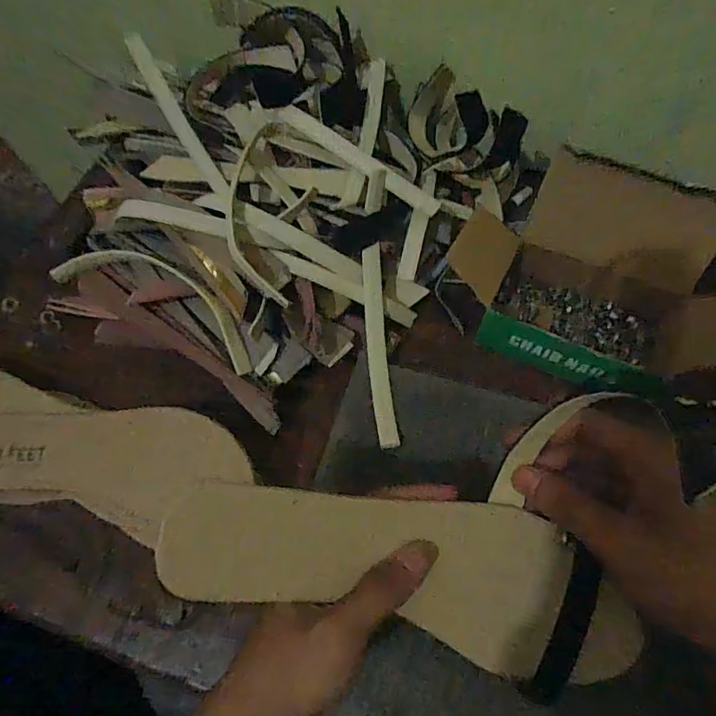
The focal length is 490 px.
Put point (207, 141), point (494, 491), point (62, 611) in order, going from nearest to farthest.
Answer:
point (494, 491) → point (62, 611) → point (207, 141)

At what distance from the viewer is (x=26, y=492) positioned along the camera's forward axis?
0.325 m

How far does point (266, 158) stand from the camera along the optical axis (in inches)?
14.36

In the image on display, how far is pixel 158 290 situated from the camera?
0.369 m

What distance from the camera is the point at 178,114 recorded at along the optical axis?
0.358m

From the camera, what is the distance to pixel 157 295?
1.213 ft

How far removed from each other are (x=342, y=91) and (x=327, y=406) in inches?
9.58

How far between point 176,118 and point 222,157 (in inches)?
1.61

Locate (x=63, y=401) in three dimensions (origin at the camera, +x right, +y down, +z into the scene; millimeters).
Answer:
(-211, 31, 353)

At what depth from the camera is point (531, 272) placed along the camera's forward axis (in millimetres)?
376

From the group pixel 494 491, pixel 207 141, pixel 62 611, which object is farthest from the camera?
pixel 207 141

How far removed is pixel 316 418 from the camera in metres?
0.340

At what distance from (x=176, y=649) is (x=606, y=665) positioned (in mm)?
247

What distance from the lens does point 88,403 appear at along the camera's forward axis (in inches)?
14.19

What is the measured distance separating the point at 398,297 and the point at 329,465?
0.447 ft

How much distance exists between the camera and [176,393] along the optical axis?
0.397 metres

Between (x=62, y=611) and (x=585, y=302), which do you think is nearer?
(x=62, y=611)

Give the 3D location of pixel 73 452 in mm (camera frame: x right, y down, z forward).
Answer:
(-198, 66, 344)

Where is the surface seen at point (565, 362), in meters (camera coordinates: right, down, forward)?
(0.141, 0.003, 0.335)

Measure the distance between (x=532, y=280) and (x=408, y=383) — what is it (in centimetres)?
12.6

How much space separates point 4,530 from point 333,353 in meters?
0.240

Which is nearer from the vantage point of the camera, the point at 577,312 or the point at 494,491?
the point at 494,491

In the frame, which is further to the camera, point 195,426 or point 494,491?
point 195,426
